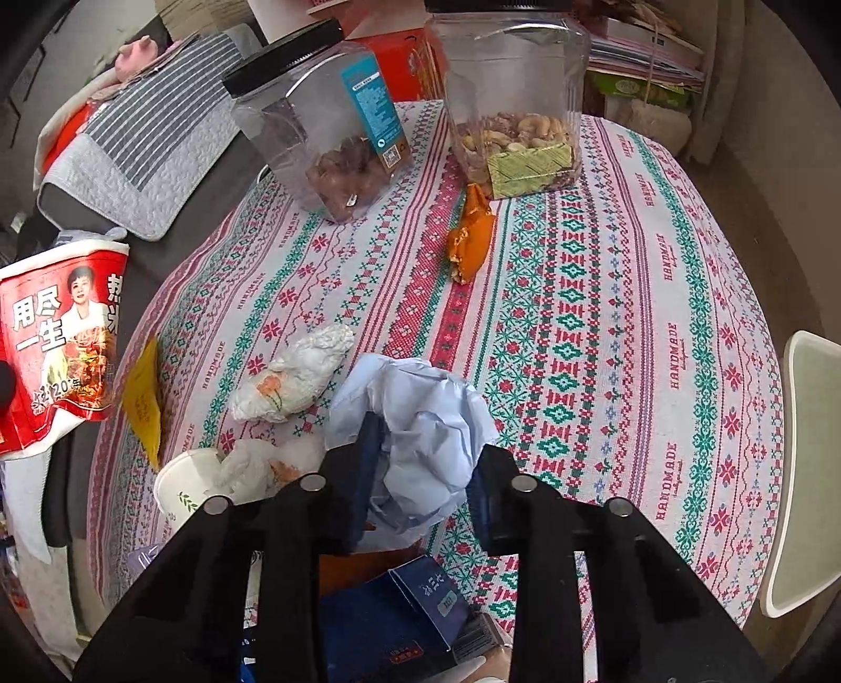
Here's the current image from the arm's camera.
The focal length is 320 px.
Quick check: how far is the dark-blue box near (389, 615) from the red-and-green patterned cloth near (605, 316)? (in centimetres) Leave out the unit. 18.5
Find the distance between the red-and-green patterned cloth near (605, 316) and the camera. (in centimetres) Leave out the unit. 16.9
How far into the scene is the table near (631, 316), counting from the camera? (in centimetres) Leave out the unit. 16.4
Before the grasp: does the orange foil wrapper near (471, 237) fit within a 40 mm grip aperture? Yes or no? Yes.
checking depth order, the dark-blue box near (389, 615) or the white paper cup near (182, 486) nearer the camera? dark-blue box
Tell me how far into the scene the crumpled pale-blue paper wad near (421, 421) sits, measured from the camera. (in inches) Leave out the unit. 3.8
